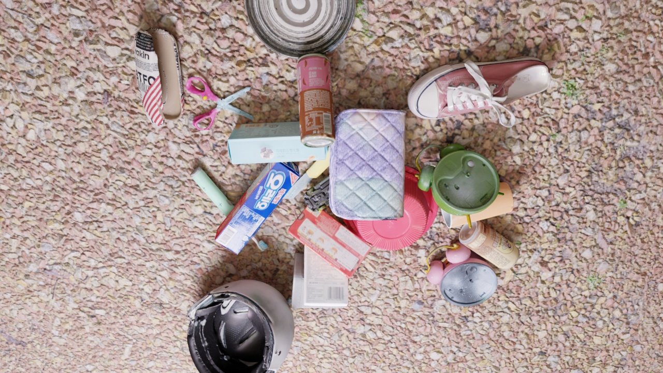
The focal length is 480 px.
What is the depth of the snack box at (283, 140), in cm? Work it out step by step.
Opposite edges: (228, 152), (327, 148)
Actual size ≈ 17.9 cm
Size in the image = sqrt((327 - 228)^2 + (152 - 148)^2) = 99 px
Depth = focal length * actual size / size in the image = 480 * 17.9 / 99 = 86.8 cm
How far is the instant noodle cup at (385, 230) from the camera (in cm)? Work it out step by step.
Opposite edges: (350, 229), (417, 171)
Actual size ≈ 17.3 cm
Size in the image = sqrt((417 - 350)^2 + (229 - 171)^2) = 89 px
Depth = focal length * actual size / size in the image = 480 * 17.3 / 89 = 93.3 cm
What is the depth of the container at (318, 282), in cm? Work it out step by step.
Opposite edges: (293, 279), (348, 279)
Actual size ≈ 11.6 cm
Size in the image = 348 - 293 = 55 px
Depth = focal length * actual size / size in the image = 480 * 11.6 / 55 = 101.2 cm
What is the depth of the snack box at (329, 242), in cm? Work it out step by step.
Opposite edges: (298, 216), (361, 262)
Actual size ≈ 15.2 cm
Size in the image = sqrt((361 - 298)^2 + (262 - 216)^2) = 78 px
Depth = focal length * actual size / size in the image = 480 * 15.2 / 78 = 93.5 cm
